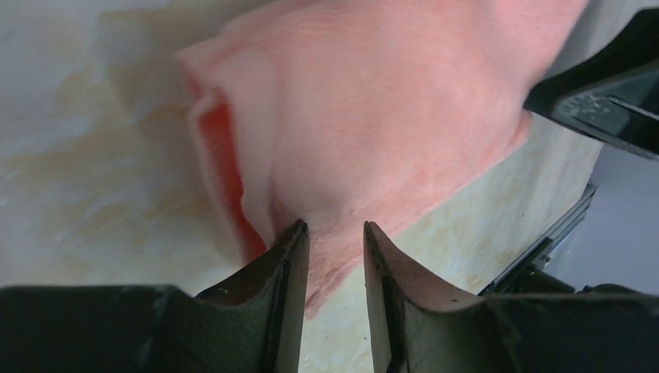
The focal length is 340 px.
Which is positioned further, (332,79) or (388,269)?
(332,79)

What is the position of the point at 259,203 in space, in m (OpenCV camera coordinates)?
(-0.030, 0.007, 0.131)

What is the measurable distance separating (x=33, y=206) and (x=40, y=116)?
25 mm

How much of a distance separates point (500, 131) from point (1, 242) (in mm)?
276

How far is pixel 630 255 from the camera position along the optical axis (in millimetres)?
644

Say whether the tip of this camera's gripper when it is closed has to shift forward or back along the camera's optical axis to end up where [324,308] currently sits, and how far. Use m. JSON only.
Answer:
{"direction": "forward", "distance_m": 0.055}

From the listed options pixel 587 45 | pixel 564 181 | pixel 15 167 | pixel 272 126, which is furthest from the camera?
pixel 564 181

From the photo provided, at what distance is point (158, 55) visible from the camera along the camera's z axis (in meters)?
0.097

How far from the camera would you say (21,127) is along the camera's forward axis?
0.276 feet

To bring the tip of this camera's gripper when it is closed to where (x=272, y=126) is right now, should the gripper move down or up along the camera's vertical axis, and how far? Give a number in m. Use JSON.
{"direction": "up", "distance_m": 0.041}

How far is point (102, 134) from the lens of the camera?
0.314 ft

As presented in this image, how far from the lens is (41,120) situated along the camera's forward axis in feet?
0.283

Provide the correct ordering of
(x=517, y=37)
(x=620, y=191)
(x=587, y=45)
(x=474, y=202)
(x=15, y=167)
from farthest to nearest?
(x=620, y=191), (x=587, y=45), (x=474, y=202), (x=517, y=37), (x=15, y=167)

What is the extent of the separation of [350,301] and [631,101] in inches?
8.98

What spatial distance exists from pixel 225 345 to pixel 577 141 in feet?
1.745

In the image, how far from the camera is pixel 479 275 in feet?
1.248

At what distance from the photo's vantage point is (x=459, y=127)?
210 millimetres

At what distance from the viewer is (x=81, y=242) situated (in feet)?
0.337

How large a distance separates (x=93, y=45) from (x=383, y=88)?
0.359 ft

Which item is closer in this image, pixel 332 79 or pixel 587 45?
pixel 332 79

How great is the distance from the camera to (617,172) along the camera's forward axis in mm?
618

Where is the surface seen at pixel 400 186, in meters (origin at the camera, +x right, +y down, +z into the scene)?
(0.036, 0.000, 0.187)

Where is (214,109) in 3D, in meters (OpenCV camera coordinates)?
(-0.039, -0.025, 0.109)

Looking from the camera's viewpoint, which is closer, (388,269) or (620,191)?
(388,269)

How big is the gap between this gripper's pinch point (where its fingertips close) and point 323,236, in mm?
15

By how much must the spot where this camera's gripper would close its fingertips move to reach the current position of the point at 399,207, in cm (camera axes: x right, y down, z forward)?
(3.7, -0.7, 4.5)

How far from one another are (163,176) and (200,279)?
0.049 metres
